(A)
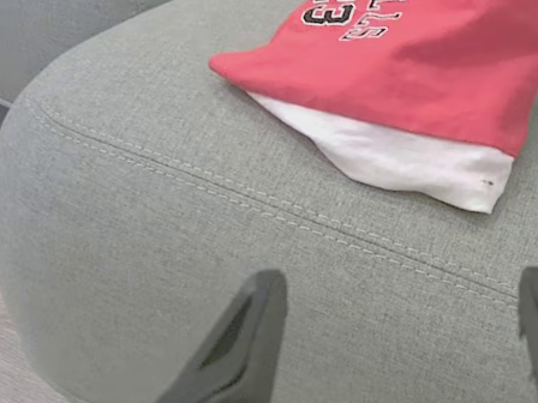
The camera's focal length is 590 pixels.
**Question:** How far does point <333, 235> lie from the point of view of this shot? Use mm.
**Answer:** roughly 290 millimetres

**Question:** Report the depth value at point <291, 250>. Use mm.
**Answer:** roughly 297 millimetres

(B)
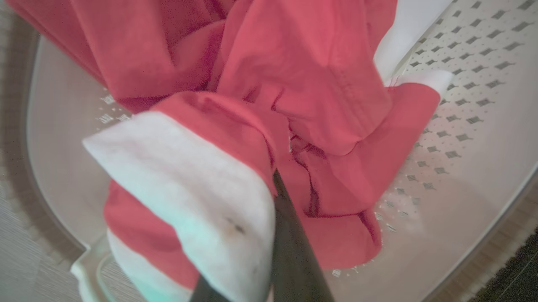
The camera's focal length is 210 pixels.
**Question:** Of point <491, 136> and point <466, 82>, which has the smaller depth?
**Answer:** point <491, 136>

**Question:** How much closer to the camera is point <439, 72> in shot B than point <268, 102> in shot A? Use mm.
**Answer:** 165 millimetres

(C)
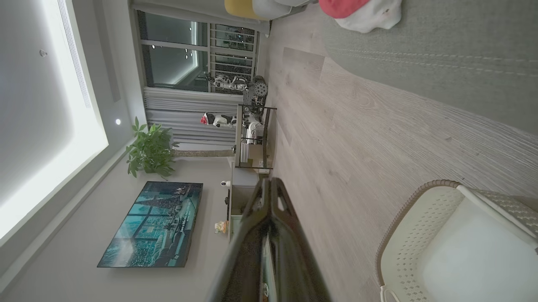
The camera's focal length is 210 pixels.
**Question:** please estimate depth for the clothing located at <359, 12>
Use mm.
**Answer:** roughly 288 millimetres

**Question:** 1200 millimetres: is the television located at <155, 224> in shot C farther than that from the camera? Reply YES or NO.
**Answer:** YES

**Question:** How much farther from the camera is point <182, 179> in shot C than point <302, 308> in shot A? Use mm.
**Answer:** 2666 millimetres

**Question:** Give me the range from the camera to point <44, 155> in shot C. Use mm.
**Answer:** roughly 2424 millimetres

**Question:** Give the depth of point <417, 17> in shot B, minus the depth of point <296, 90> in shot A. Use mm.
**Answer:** -133 millimetres

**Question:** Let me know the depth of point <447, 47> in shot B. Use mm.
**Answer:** roughly 160 millimetres

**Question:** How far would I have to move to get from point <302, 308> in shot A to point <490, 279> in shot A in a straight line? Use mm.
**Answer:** roughly 95 millimetres

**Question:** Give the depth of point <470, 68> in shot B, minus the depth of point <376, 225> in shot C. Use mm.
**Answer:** -585 millimetres

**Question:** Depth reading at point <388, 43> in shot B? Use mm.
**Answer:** roughly 181 millimetres

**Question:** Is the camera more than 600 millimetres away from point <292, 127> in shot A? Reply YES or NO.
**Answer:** NO

